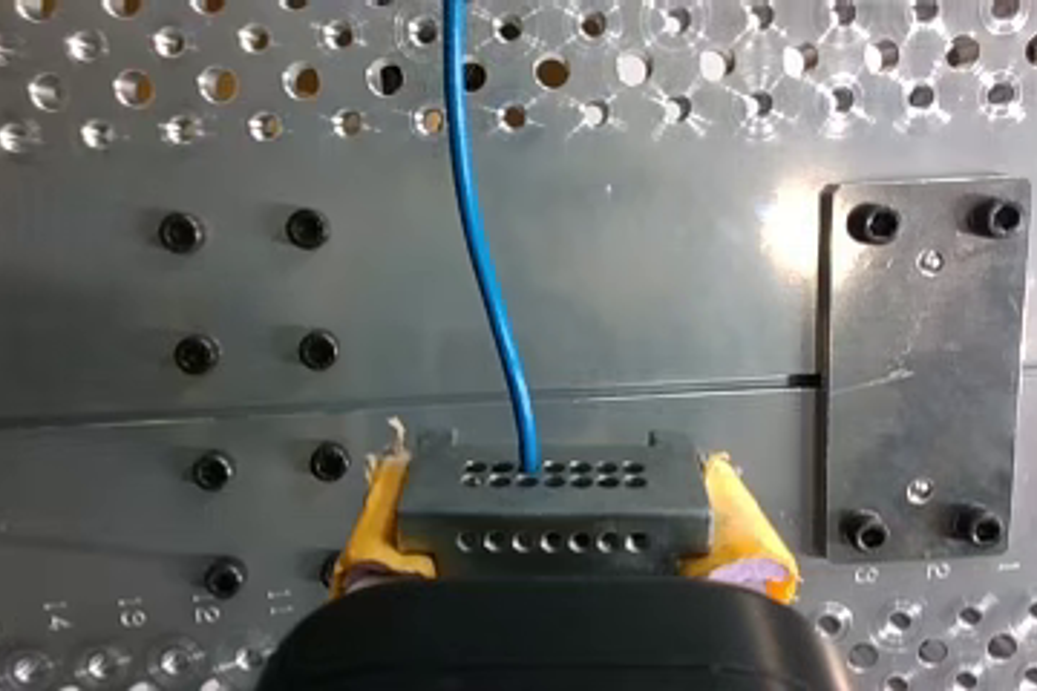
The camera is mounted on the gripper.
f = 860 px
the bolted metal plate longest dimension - 10 centimetres
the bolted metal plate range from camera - 22 centimetres
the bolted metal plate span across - 5 centimetres
